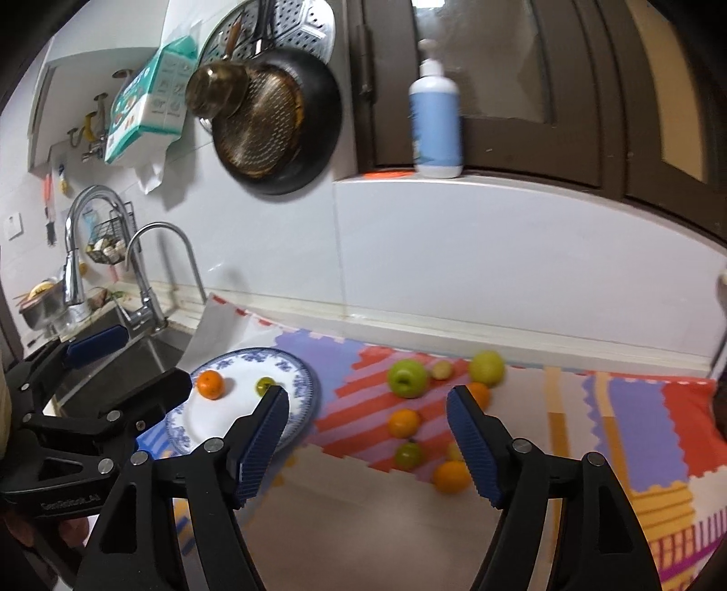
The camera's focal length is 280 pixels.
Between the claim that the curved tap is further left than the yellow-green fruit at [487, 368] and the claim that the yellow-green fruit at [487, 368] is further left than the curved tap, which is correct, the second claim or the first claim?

the first claim

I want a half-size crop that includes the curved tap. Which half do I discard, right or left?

right

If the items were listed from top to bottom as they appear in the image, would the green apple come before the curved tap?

no

